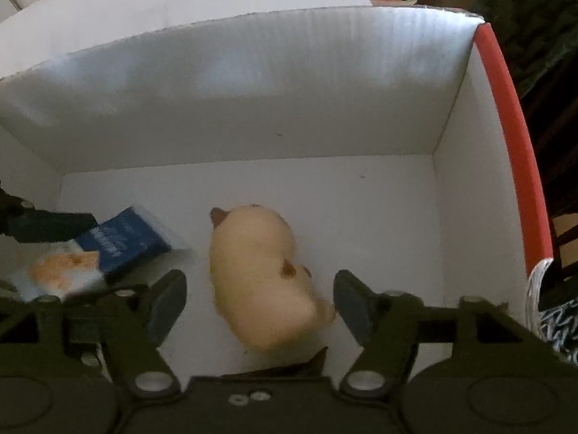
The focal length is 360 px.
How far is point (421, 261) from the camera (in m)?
0.181
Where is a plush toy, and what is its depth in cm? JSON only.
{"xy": [267, 298], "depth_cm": 14.6}
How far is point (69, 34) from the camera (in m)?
0.350
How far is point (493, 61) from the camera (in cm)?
10.2
